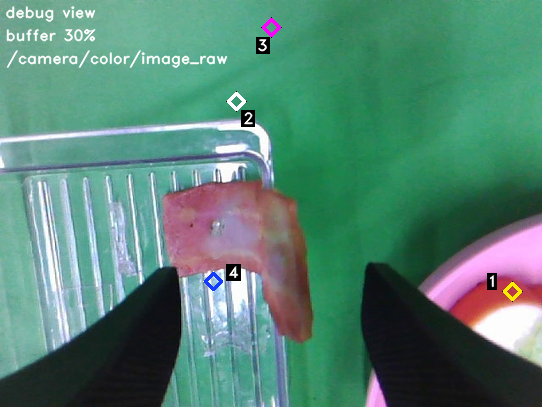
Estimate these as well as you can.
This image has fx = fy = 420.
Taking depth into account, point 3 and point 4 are 5 in apart.
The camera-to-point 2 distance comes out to 8 in.
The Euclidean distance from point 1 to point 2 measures 6 in.
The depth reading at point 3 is 8 in.
